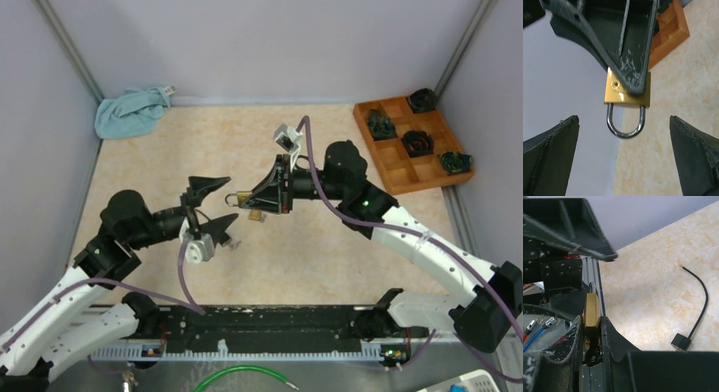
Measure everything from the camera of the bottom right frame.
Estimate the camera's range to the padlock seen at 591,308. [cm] Looks like 12.2 cm.
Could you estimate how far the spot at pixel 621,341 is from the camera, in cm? Somewhere near 9.1 cm.
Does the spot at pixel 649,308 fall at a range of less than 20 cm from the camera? no
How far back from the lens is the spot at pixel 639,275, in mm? Depth: 604 mm.
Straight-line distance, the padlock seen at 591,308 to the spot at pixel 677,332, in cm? ~37.3 cm
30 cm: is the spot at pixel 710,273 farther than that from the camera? yes
